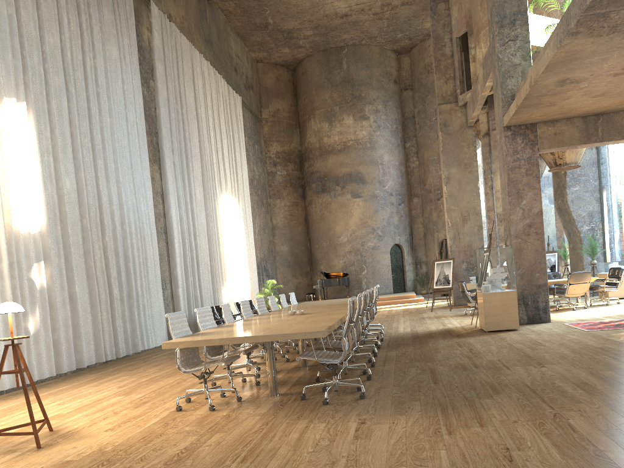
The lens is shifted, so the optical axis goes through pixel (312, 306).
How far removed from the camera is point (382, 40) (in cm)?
2370

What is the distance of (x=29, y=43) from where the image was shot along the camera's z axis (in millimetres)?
8729

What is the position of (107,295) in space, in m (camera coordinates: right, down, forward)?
(-3.95, -0.20, 10.35)

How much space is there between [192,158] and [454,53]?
29.3ft

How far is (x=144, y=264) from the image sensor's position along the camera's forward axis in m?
11.9

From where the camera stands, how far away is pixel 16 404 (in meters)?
6.87

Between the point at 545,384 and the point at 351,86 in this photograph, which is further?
the point at 351,86

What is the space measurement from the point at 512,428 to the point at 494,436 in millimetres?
232

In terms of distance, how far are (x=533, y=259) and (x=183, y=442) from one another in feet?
27.2

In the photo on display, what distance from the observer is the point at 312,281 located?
26581mm

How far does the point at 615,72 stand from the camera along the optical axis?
25.7ft

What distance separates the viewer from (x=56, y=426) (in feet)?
17.7

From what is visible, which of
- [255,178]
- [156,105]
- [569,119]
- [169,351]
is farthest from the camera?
[255,178]

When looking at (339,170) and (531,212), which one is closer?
(531,212)

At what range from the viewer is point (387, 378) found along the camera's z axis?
632cm

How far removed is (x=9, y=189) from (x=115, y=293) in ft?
10.2

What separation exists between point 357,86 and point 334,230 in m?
6.48

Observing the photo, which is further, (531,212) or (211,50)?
(211,50)

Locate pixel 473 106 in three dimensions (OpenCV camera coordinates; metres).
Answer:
(4.68, -5.79, 15.51)

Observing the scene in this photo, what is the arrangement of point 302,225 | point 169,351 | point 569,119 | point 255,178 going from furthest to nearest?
point 302,225 → point 255,178 → point 169,351 → point 569,119

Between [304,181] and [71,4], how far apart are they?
16735 millimetres

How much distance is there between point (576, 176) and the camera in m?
16.1

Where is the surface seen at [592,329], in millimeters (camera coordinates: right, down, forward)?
(4580, 385, 8759)
